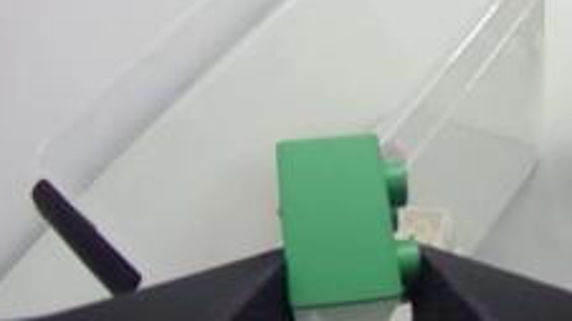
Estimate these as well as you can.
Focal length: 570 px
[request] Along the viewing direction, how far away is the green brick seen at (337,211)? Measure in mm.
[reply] 103mm
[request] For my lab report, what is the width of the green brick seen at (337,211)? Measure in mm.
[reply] 21mm
